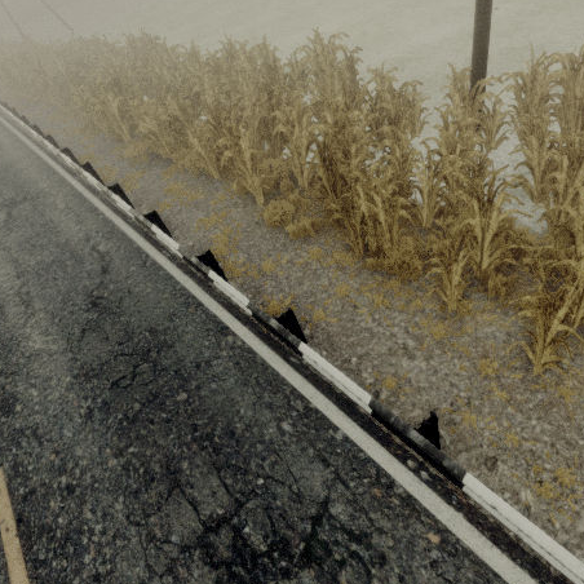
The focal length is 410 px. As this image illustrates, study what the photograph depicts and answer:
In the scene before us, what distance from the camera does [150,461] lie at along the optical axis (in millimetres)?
5243

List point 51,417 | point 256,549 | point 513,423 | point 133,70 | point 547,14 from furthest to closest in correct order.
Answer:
1. point 133,70
2. point 547,14
3. point 51,417
4. point 513,423
5. point 256,549

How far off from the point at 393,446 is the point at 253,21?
900 inches

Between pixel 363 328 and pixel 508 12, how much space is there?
42.3ft

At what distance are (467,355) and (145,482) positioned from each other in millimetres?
4158

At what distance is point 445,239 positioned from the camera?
251 inches

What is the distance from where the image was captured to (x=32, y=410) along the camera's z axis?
6264mm

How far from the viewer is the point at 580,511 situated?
4.07 meters

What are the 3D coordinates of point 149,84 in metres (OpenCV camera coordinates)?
(-5.33, -7.75, 14.56)

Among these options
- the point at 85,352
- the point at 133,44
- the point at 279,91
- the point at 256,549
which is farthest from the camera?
the point at 133,44

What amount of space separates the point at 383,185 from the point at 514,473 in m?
3.97

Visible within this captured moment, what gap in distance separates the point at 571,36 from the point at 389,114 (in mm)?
6941

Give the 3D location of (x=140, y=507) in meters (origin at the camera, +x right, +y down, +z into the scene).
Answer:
(-1.73, 2.41, 4.92)

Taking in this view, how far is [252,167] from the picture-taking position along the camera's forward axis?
305 inches

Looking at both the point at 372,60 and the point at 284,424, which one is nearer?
the point at 284,424

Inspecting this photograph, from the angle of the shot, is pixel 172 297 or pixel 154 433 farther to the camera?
pixel 172 297

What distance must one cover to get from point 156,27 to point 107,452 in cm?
3022

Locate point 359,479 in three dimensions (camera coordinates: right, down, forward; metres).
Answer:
(0.70, 1.93, 4.56)

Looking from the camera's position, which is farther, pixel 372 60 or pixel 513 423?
pixel 372 60

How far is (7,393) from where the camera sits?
6629mm

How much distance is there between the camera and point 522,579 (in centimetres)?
377

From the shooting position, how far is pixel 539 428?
4571 mm

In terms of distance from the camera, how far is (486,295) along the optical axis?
18.8ft
